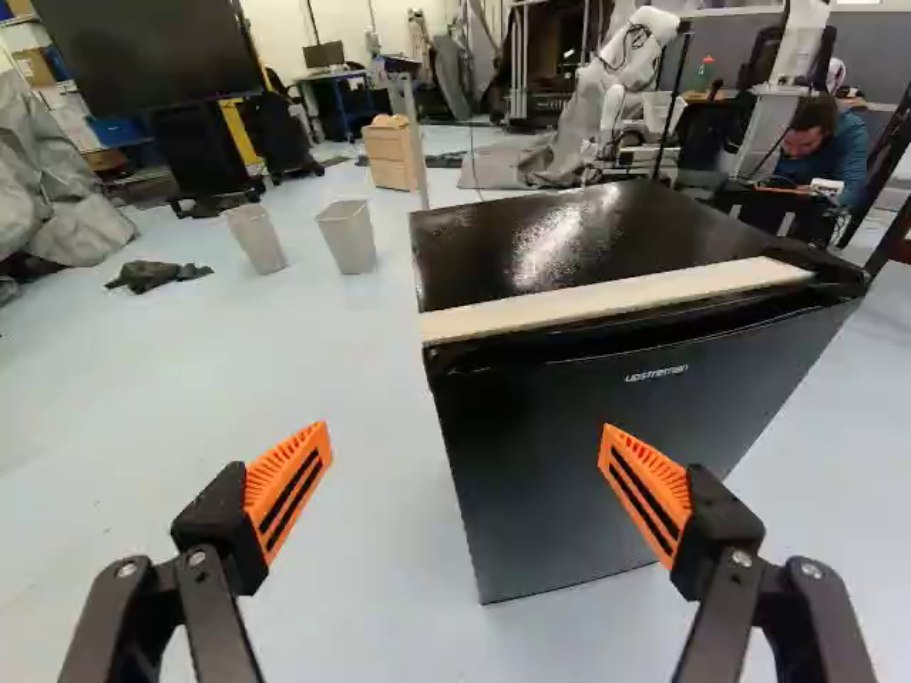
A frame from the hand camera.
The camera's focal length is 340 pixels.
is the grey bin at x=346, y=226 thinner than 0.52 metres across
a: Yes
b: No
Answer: a
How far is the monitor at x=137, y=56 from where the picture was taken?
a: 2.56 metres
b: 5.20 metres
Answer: a
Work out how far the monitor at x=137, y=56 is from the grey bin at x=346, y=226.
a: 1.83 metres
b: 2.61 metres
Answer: b
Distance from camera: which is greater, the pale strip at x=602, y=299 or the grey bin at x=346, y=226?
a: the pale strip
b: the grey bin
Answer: b
